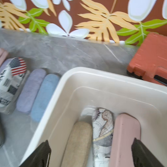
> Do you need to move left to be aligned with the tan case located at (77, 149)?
Yes.
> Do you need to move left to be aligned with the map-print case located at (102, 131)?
No.
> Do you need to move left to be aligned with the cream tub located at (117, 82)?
No.
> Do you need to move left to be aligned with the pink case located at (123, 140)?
No.
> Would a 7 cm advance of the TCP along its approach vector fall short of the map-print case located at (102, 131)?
Yes.
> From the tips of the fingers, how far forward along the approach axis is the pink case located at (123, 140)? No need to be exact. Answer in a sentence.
Looking down the gripper's axis, the fingertips are behind the pink case located at (123, 140) by 12 cm.
